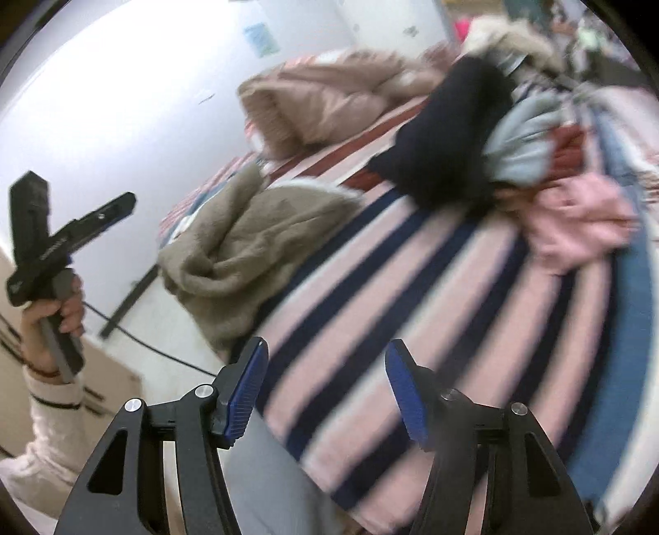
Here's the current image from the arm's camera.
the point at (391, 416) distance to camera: 0.159 m
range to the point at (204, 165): 1.879 m
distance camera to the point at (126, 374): 0.979 m
